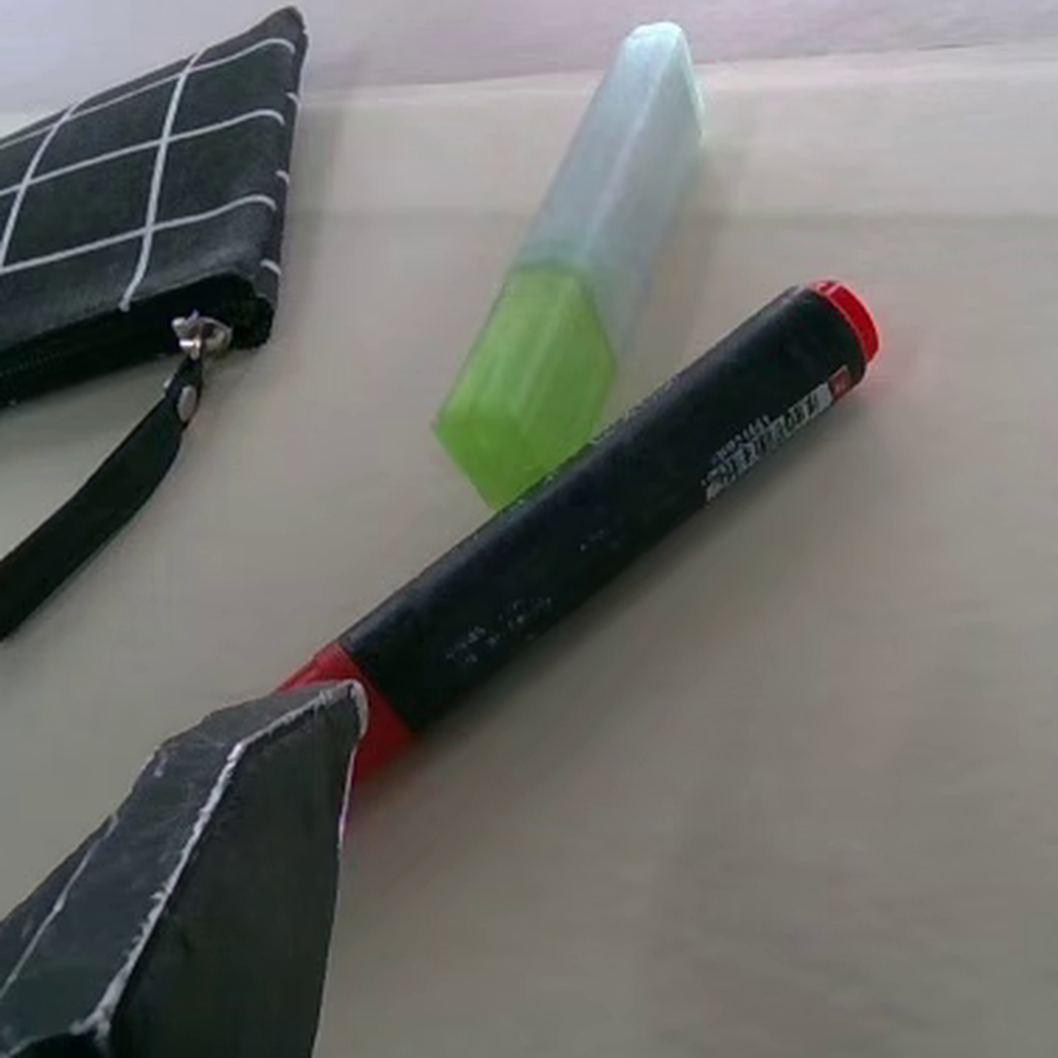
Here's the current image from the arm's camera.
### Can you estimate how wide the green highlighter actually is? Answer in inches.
1

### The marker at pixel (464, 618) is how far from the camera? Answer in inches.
6

